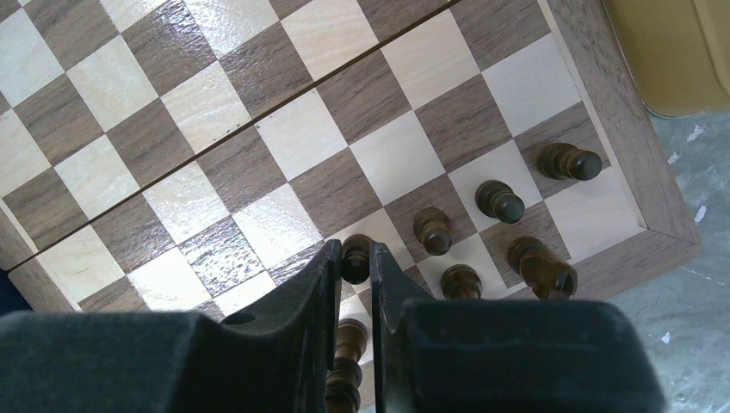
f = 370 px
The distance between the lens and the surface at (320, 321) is 0.09 meters.
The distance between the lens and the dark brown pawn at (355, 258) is 0.14 meters.
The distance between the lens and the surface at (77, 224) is 0.17 meters.
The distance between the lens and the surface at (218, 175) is 0.16 meters.
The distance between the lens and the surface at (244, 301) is 0.18 meters.
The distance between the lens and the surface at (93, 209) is 0.17 meters.
